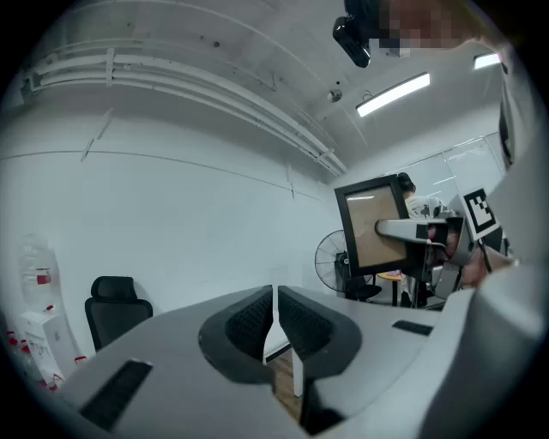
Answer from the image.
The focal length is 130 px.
<question>Along the viewing direction, how far away is pixel (372, 218)?</question>
<answer>Roughly 18 centimetres from the viewpoint.</answer>
<question>Is pixel (196, 170) nearer to the point the photo was taken from than pixel (265, 199)?</question>
<answer>Yes.</answer>
<question>Pixel (355, 141) — depth?</question>
<answer>It's about 259 centimetres away.</answer>
<question>From this vantage point, how far off is pixel (289, 238)?</question>
<answer>Somewhere near 167 centimetres.</answer>
<question>Out of pixel (261, 168) and pixel (371, 174), which is closer in?</question>
<answer>The closer one is pixel (261, 168).</answer>
<question>Estimate how far pixel (371, 174) lies from pixel (355, 141) in the physical scene.</question>
<answer>It comes to 97 centimetres.</answer>
<question>Any idea how far pixel (261, 168) is from pixel (265, 199)?</question>
<answer>Looks like 47 centimetres.</answer>
